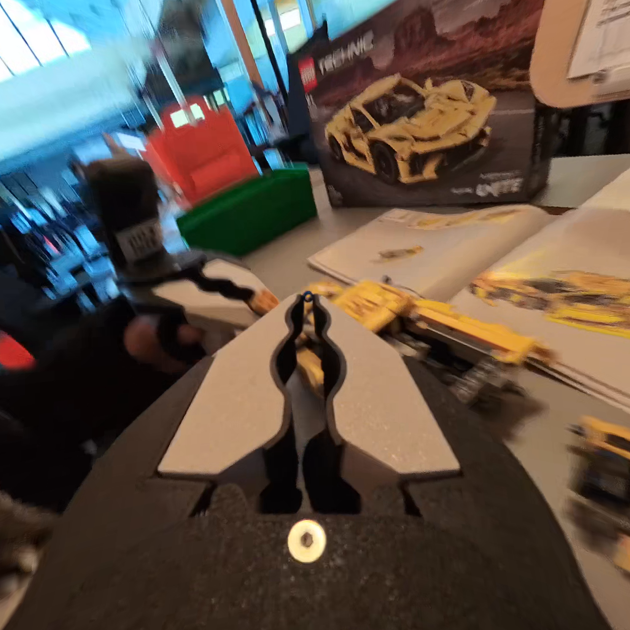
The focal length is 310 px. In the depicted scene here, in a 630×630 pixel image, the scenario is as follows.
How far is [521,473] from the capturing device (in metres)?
0.06

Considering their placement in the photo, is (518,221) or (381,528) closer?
(381,528)

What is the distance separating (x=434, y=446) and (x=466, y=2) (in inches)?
19.42

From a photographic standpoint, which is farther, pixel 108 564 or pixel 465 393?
pixel 465 393

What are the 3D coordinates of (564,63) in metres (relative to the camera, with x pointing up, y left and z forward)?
(0.234, -0.234, 0.302)

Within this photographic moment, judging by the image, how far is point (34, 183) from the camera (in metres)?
4.69

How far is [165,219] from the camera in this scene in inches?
41.51

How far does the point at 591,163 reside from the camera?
0.45 m

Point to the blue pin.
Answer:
[307,296]

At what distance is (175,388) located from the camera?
0.273 feet

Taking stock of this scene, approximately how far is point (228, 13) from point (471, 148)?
5.75 meters

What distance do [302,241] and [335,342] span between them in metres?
0.52

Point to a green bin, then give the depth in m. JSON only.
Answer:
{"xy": [247, 209], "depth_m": 0.608}

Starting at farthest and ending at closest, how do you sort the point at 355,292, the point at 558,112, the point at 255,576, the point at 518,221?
the point at 558,112 → the point at 518,221 → the point at 355,292 → the point at 255,576

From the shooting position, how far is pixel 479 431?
2.79 inches

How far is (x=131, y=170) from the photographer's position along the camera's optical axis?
0.749ft

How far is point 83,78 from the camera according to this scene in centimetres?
472.2

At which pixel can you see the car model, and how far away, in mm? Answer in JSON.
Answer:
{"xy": [441, 320], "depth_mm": 235}

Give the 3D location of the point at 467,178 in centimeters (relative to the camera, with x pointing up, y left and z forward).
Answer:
(19.4, -22.0, 45.4)
